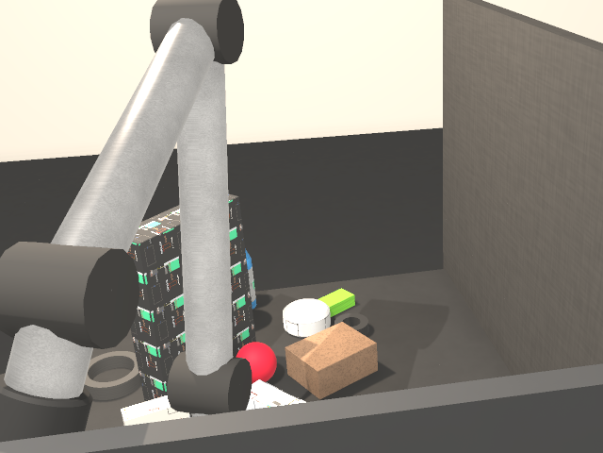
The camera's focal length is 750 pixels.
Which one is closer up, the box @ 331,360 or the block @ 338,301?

the box

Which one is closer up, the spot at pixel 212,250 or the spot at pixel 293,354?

the spot at pixel 212,250

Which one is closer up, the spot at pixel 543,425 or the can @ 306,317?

the spot at pixel 543,425

